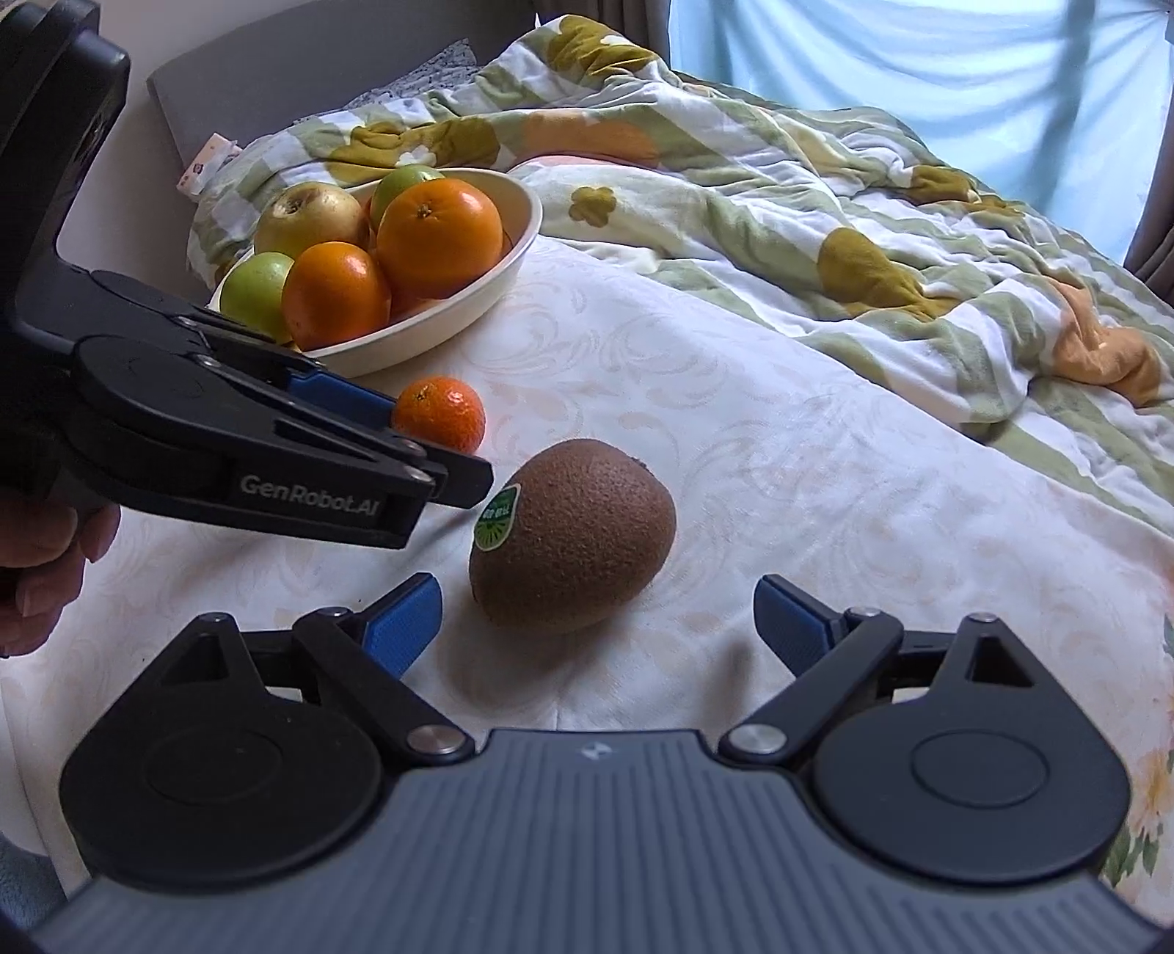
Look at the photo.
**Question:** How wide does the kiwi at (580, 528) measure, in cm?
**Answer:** about 6.1 cm

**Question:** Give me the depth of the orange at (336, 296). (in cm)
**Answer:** about 20.2 cm

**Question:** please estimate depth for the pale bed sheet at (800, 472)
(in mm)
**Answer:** about 188 mm

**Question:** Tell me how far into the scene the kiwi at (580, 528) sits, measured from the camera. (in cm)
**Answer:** about 14.0 cm

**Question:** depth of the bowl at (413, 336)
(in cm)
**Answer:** about 21.5 cm

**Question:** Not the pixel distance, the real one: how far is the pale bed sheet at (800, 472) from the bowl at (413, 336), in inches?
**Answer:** about 6.4 in

